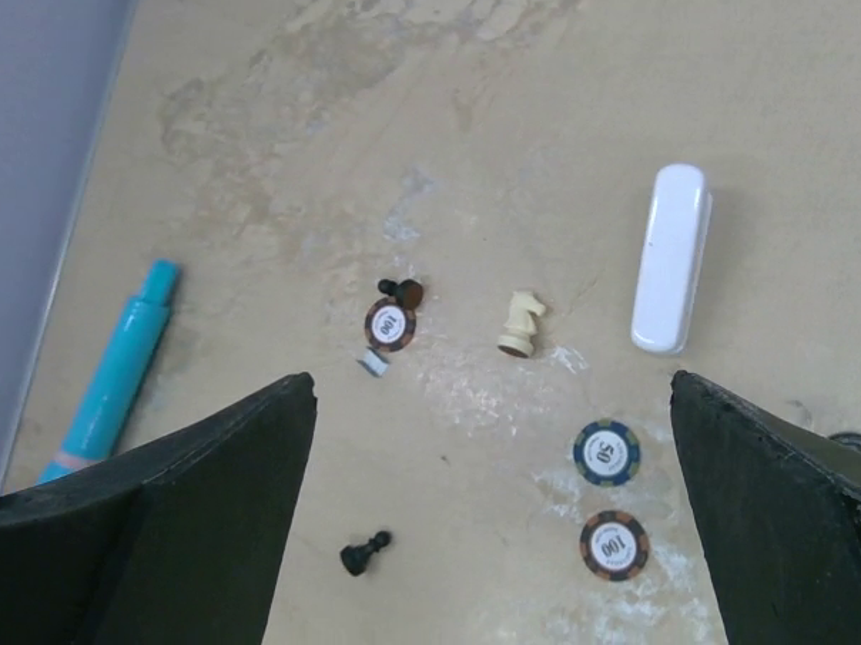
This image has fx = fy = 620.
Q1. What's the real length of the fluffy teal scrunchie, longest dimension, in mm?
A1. I'd need a view that shows the fluffy teal scrunchie, and this one doesn't.

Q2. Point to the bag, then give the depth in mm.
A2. No bag in view, so I can't say.

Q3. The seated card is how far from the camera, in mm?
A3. I can't find the seated card in this picture.

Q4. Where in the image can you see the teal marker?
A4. column 114, row 375

